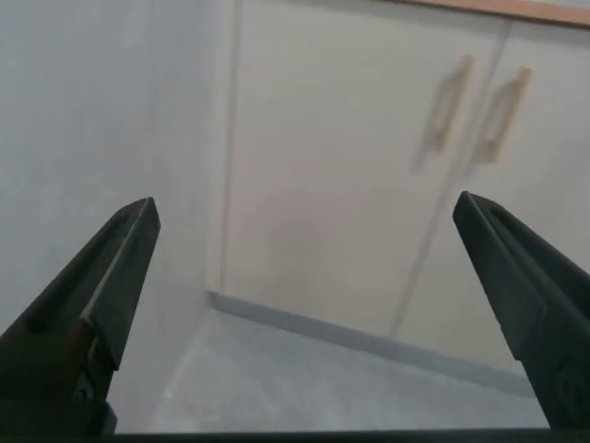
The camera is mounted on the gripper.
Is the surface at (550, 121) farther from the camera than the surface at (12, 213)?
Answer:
Yes.
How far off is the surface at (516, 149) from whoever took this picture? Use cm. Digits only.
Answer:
66.5
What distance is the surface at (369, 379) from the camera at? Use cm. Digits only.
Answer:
92.1
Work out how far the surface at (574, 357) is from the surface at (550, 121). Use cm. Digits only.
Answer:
68.5
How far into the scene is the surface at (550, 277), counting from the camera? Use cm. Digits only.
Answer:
8.6
